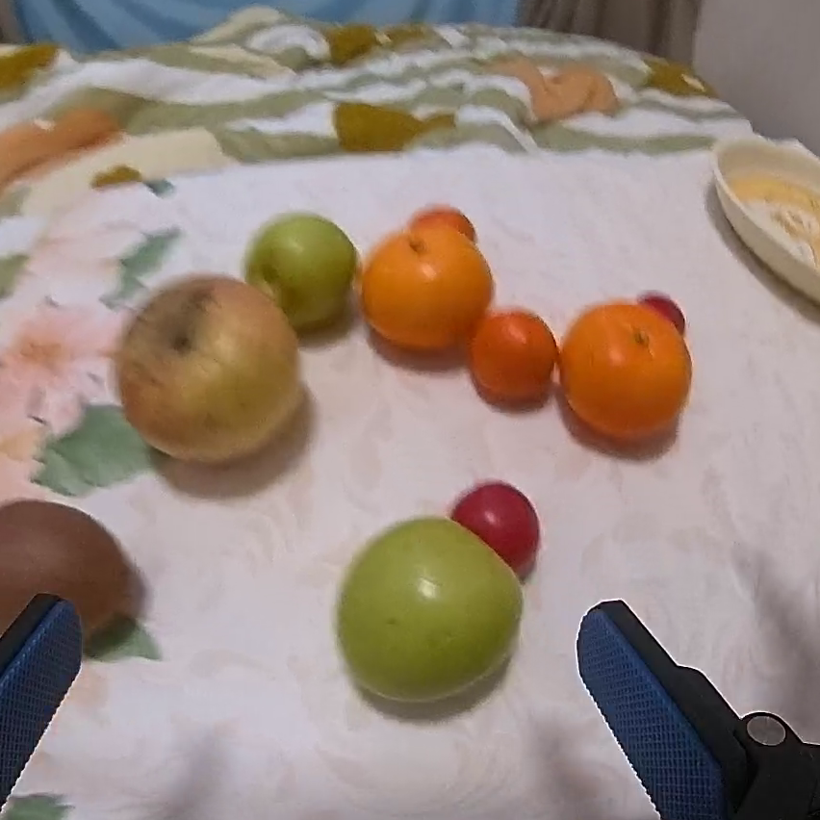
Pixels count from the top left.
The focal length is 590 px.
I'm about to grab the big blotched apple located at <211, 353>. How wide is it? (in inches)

approximately 2.6 inches

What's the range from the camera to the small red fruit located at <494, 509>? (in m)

approximately 0.189 meters

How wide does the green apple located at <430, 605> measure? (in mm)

approximately 53 millimeters

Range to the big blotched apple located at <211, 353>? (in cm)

approximately 19.6 centimeters

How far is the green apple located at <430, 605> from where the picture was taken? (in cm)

approximately 14.9 centimeters

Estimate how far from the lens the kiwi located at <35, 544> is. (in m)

approximately 0.178 meters

